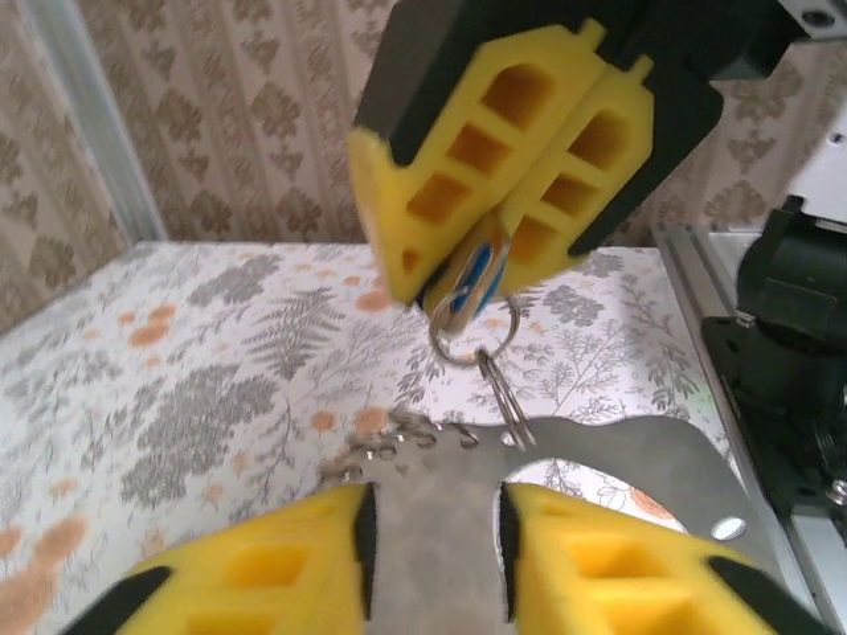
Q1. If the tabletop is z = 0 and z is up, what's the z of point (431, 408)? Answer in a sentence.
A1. Its height is 0.0 centimeters.

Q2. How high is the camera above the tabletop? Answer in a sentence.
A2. It's 28.8 centimeters up.

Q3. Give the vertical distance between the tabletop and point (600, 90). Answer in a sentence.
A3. It's 26.9 centimeters up.

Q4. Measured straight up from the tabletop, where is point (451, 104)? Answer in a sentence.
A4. It's 27.0 centimeters up.

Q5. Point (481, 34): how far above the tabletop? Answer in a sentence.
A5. It's 28.0 centimeters up.

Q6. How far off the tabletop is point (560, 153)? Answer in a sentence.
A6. Its height is 25.9 centimeters.

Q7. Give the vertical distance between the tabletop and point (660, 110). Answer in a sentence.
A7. It's 26.4 centimeters up.

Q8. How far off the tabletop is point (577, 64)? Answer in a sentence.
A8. It's 27.4 centimeters up.

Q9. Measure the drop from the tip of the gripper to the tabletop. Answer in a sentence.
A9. The drop is 20.8 centimeters.

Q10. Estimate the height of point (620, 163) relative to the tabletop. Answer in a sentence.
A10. Its height is 25.5 centimeters.

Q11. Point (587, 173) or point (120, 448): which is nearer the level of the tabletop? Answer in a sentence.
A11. It's point (120, 448).

